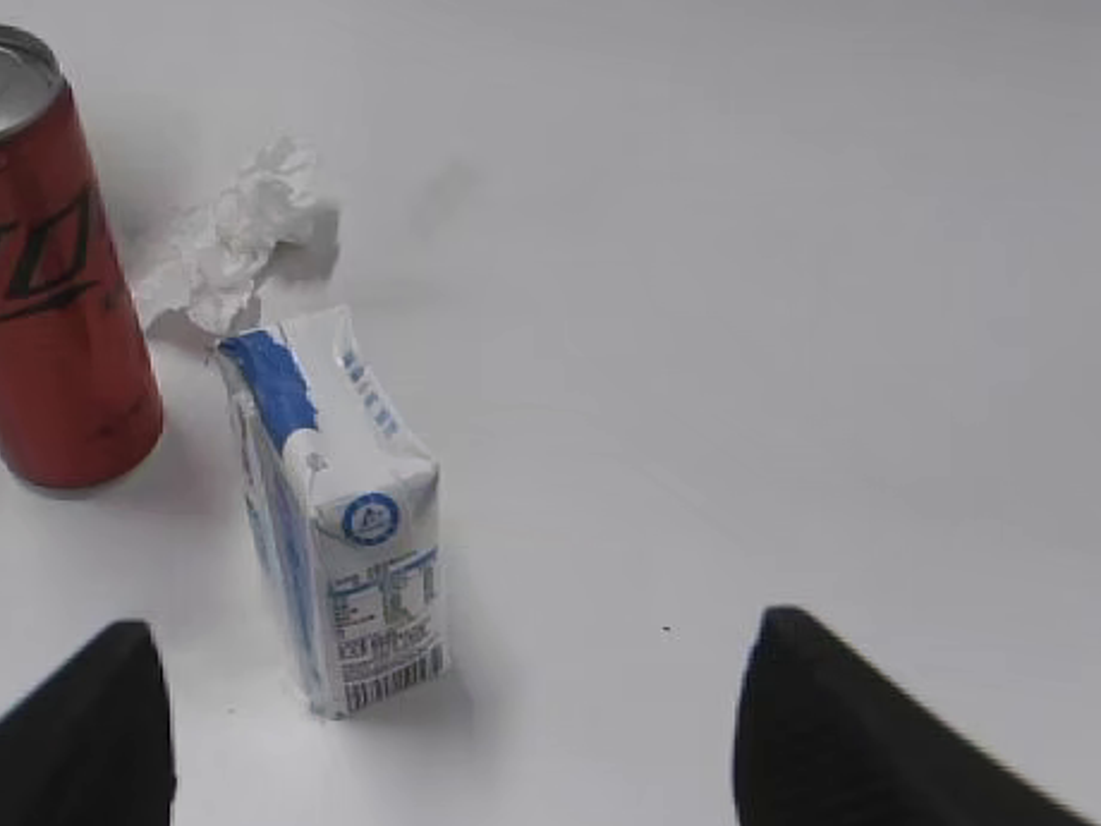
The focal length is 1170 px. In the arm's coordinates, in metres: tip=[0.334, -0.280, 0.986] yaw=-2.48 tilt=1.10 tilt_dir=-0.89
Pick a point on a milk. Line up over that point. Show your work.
Milk: pixel (343, 523)
Where the gripper would land: below the image
Offset right in the image ≈ -0.029 m
Offset up in the image ≈ 0.106 m
Image right, in the arm's axes = (cos(yaw), sin(yaw)) = (cos(-2.48), sin(-2.48)) = (-0.789, -0.614)
Image up, in the arm's axes = (-sin(yaw), cos(yaw)) = (0.614, -0.789)
Move = offset right · image right + offset up · image up = -0.029 · (-0.789, -0.614) + 0.106 · (0.614, -0.789) = (0.088, -0.066) m
New position = tip + move = (0.334, -0.280) + (0.088, -0.066) = (0.422, -0.346) m
Length of the move = √(0.088² + (-0.066)²) = 0.110 m
Lined up before the move (within 0.02 m)? 0.110 ≥ 0.02, so no
